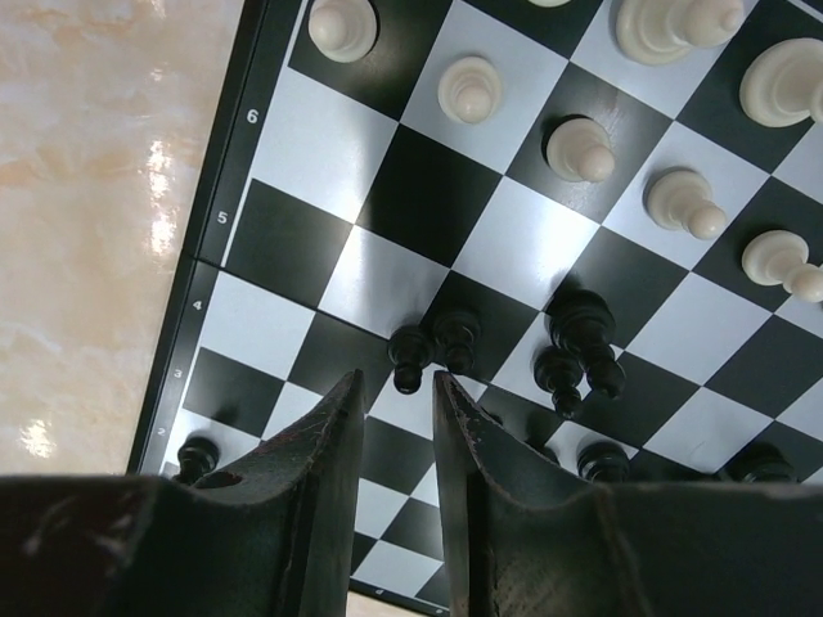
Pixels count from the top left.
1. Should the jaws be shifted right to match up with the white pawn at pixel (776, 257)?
yes
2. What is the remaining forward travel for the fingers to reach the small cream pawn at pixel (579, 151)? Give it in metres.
0.024 m
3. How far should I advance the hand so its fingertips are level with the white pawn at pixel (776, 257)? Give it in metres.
0.017 m
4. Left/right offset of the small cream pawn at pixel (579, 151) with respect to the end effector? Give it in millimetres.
right by 43 mm
